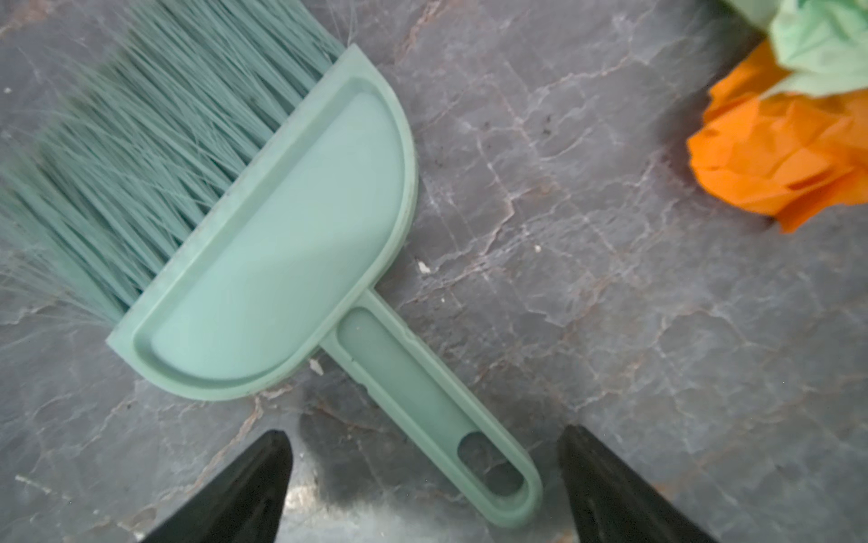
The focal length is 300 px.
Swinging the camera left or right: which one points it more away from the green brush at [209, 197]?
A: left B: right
B

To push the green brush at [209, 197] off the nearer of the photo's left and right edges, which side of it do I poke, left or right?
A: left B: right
B

